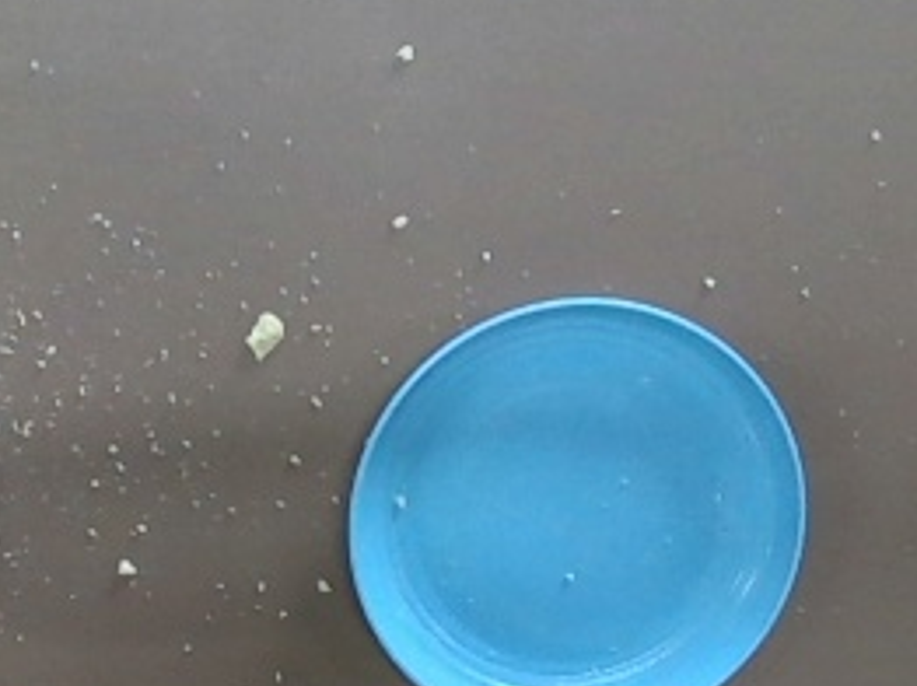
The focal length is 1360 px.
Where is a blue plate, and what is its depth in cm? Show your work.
Position in the image: (575, 523)
Opposite edges: (351, 519), (803, 519)
Size in the image = 803 − 351 = 452 px
Physical size ≈ 19.6 cm
Depth = focal length × physical size ÷ size in the image = 1360 × 19.6 ÷ 452 = 59.0 cm
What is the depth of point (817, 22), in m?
0.563
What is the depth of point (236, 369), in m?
0.591
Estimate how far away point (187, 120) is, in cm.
56.8
